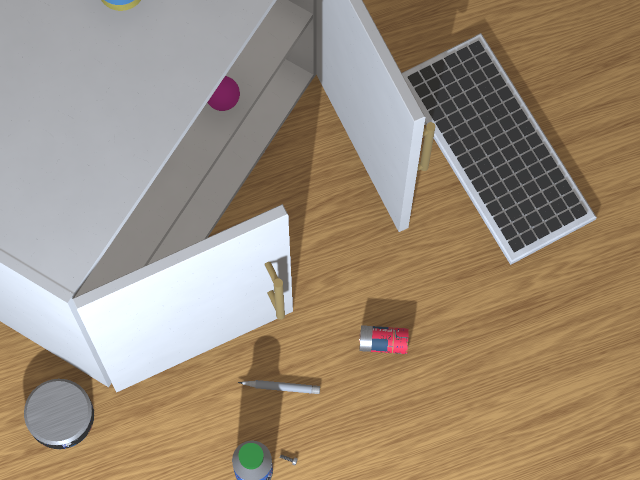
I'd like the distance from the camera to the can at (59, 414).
7.2 ft
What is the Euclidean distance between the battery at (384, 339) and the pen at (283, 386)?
0.5 ft
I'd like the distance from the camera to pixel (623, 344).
7.5 ft
